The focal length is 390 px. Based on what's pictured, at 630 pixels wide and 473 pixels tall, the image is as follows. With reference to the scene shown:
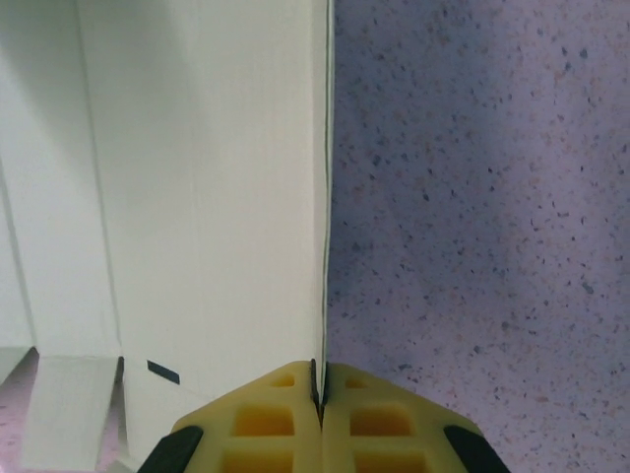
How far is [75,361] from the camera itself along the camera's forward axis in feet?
0.538

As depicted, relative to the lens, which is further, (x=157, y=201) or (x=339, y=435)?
(x=157, y=201)

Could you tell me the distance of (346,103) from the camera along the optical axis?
17.0 centimetres

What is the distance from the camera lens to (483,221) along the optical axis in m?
0.179

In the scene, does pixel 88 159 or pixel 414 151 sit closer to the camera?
pixel 88 159

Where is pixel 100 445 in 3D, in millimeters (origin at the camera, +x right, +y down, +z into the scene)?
(-87, 83, 154)

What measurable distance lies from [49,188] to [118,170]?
3.1 cm

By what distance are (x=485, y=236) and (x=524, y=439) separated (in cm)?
10.6

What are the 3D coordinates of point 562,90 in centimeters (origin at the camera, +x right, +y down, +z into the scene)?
(11.2, -6.8, 17.4)

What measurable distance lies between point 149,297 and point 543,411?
194 millimetres

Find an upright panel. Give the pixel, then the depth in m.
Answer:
(206,196), 0.135 m

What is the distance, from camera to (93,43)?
0.452ft

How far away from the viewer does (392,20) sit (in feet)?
0.547

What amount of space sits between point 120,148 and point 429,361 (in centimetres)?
16.3

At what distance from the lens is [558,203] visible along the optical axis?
7.06 inches

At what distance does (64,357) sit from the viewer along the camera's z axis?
164 mm

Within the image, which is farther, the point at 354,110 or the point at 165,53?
the point at 354,110

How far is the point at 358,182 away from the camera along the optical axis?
0.174 metres
